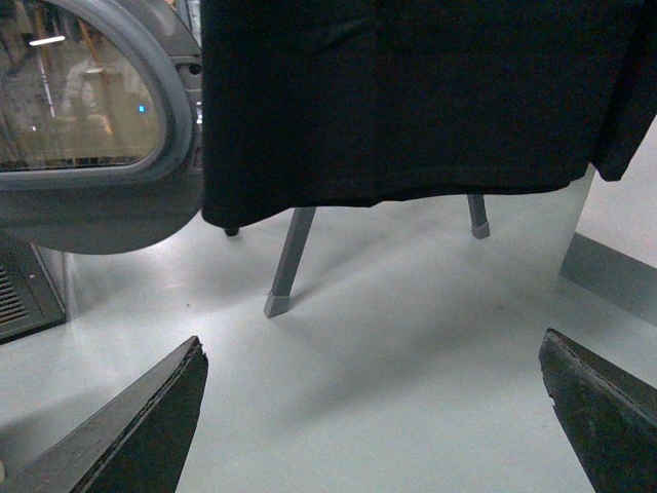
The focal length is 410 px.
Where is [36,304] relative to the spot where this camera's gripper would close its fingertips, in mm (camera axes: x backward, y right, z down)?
(-786, -649, 93)

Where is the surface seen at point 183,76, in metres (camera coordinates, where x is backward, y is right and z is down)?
(-0.466, -0.167, -0.201)

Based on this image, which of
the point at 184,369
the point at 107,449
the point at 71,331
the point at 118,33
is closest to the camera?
the point at 107,449

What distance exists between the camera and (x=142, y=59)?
436 mm

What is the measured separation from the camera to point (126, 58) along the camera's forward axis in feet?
1.44

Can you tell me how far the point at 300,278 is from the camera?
95.8 centimetres

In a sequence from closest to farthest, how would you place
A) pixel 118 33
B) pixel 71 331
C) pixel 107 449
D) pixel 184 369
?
1. pixel 107 449
2. pixel 184 369
3. pixel 118 33
4. pixel 71 331

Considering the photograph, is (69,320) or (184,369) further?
(69,320)

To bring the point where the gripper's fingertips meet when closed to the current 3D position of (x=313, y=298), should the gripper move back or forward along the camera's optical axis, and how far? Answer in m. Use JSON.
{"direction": "forward", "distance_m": 0.804}

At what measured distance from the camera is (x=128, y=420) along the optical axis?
7.1cm

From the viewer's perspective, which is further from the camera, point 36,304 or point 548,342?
point 36,304

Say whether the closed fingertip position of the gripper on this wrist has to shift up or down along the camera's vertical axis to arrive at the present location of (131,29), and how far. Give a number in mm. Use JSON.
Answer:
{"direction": "up", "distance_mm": 255}

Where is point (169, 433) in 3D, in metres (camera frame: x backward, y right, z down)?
(-0.082, -0.032, 0.037)

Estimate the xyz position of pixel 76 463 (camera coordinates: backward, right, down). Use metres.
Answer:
(-0.063, -0.039, 0.033)

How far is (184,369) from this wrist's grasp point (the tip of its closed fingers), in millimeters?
41

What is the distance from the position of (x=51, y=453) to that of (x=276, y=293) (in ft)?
2.59

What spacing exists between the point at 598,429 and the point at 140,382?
0.302 ft

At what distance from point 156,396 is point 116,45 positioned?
47.1cm

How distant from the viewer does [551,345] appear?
0.10m

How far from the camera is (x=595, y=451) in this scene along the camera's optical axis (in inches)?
3.22

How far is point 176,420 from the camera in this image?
8.4 cm

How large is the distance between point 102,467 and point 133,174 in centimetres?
49.4

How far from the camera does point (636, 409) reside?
0.07 metres

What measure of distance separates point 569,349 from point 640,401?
0.02 meters

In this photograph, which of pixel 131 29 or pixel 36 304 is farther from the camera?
pixel 36 304

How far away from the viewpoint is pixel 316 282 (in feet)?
3.09

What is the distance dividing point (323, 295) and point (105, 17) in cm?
63.9
